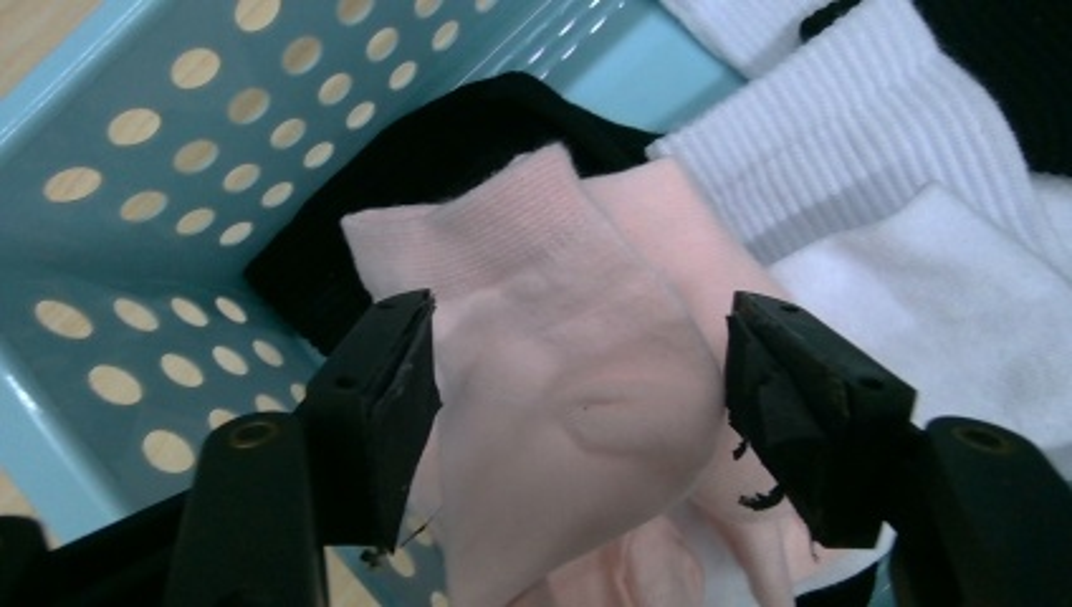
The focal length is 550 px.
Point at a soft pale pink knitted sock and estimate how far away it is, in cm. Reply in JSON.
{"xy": [577, 378], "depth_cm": 11.1}
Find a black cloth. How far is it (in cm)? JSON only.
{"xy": [494, 120], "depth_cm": 14.3}
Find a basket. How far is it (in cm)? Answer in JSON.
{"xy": [198, 104], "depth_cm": 10.3}
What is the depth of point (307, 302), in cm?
15.3
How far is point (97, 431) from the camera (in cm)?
8.7
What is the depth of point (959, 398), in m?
0.132
